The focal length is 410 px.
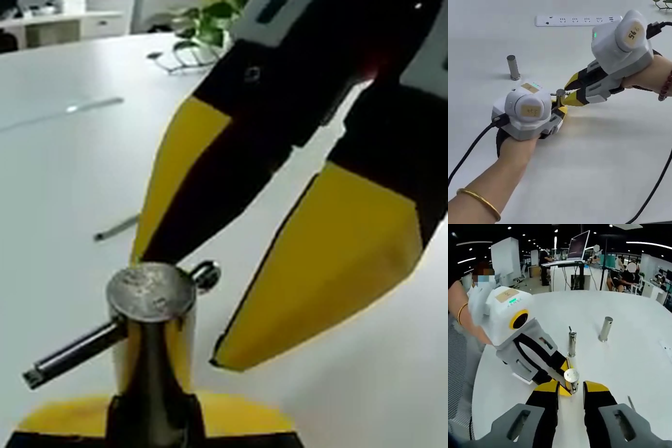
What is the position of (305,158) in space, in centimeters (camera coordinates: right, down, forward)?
(7.1, -5.5, 34.4)

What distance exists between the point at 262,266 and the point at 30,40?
3880 millimetres

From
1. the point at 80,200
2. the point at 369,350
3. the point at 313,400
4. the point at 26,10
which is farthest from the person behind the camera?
the point at 26,10

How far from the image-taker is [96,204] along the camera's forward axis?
0.244m

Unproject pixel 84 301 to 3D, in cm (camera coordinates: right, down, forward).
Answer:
(-6.0, 3.5, 17.1)

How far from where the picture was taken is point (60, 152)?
0.314m

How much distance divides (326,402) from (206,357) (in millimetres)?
49

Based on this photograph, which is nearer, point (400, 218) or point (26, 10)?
point (400, 218)

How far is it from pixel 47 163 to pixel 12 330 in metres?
0.176

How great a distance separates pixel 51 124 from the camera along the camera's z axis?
0.372m

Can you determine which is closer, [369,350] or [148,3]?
[369,350]

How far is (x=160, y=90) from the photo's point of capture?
514 mm

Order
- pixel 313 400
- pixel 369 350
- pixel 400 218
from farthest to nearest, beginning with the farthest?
pixel 369 350 > pixel 313 400 > pixel 400 218

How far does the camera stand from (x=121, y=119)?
0.397 m

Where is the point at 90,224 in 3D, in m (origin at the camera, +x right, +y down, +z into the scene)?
(-0.076, 0.000, 0.225)

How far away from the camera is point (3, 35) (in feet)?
9.998

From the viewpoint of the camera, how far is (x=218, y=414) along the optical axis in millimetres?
91

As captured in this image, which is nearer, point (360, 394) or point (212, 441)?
point (212, 441)

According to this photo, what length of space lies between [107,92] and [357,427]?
18.73 inches

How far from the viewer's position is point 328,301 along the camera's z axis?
0.076 m

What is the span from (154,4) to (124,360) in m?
2.107

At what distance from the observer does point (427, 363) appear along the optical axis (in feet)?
0.515

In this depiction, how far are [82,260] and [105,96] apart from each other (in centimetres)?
33.1
